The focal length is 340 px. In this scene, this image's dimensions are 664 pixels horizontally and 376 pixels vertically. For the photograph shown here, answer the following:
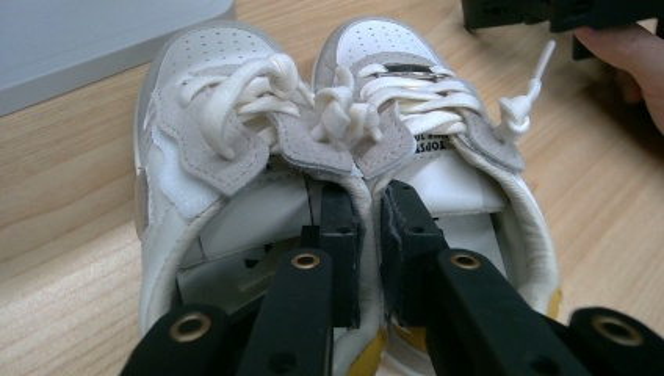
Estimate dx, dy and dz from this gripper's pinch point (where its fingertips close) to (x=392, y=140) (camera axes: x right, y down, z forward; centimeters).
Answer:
(0.8, -2.1, -1.5)

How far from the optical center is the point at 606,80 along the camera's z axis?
0.773 feet

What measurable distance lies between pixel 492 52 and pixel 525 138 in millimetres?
68

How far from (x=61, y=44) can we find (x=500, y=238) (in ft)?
0.683

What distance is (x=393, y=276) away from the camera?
8.0 cm

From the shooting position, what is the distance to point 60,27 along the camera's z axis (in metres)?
0.162

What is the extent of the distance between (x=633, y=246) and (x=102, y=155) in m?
0.268

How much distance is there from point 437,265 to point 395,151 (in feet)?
0.124

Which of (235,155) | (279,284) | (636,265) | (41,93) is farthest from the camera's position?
(636,265)

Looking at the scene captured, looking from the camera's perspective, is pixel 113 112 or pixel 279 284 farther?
pixel 113 112

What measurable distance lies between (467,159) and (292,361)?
3.32 inches

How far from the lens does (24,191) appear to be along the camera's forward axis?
0.137 meters

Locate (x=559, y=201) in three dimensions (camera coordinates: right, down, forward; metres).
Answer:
(0.124, 0.007, 0.184)

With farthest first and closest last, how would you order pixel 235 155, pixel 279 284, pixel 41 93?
1. pixel 41 93
2. pixel 235 155
3. pixel 279 284

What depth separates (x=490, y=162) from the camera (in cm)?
10.5

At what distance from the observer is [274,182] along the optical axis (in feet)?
0.318

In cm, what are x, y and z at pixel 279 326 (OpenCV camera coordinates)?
(-0.8, 2.2, 5.4)

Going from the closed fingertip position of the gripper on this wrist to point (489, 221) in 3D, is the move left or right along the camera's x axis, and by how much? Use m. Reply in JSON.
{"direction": "right", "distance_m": 0.047}

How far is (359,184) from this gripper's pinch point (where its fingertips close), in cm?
2.2

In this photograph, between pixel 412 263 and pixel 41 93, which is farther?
pixel 41 93

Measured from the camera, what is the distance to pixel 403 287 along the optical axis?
0.077m

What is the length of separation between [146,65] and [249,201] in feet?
0.409

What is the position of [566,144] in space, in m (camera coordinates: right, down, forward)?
(0.140, -0.026, 0.202)

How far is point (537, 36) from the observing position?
242mm

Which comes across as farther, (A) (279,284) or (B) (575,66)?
(B) (575,66)

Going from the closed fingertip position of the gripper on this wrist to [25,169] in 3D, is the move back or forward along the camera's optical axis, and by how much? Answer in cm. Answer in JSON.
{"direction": "forward", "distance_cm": 2.7}

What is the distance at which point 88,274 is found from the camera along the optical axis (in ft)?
0.421
